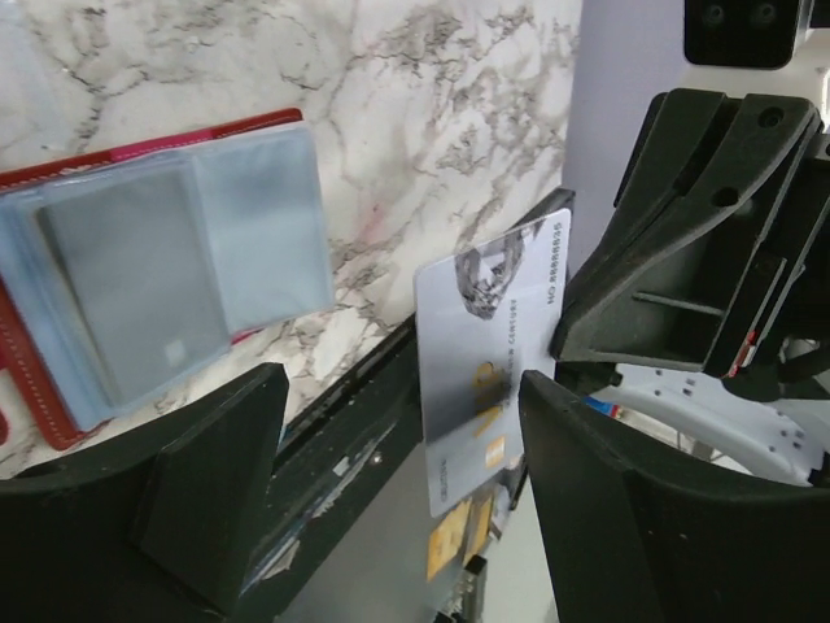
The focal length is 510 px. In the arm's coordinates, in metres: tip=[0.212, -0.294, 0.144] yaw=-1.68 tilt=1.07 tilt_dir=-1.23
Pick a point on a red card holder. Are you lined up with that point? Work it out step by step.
Red card holder: pixel (18, 351)
Where the gripper would land if lowered straight down: (396, 381)
Error right in the picture ≈ -0.048 m
Error up in the picture ≈ -0.004 m
Picture right, in the arm's axes = (cos(yaw), sin(yaw)) = (cos(-1.68), sin(-1.68)) = (-0.109, -0.994)
Picture up, in the arm's axes = (-sin(yaw), cos(yaw)) = (0.994, -0.109)
Move = error right × picture right + error up × picture up = -0.048 × (-0.109, -0.994) + (-0.004) × (0.994, -0.109) = (0.001, 0.048) m
Goal = tip + move = (0.212, -0.294) + (0.001, 0.048) = (0.213, -0.246) m
Length of the move = √(0.001² + 0.048²) = 0.048 m
Lined up (within 0.02 m)? 0.048 ≥ 0.02, so no
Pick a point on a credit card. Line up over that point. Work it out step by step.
Credit card: pixel (488, 304)
Where the gripper would land if lowered straight down: (396, 381)
Error right in the picture ≈ 0.008 m
Error up in the picture ≈ 0.028 m
Picture right, in the arm's axes = (cos(yaw), sin(yaw)) = (cos(-1.68), sin(-1.68)) = (-0.109, -0.994)
Picture up, in the arm's axes = (-sin(yaw), cos(yaw)) = (0.994, -0.109)
Move = error right × picture right + error up × picture up = 0.008 × (-0.109, -0.994) + 0.028 × (0.994, -0.109) = (0.027, -0.011) m
Goal = tip + move = (0.212, -0.294) + (0.027, -0.011) = (0.239, -0.305) m
Length of the move = √(0.027² + (-0.011)²) = 0.029 m
Lined up already (within 0.02 m)? 0.029 ≥ 0.02, so no
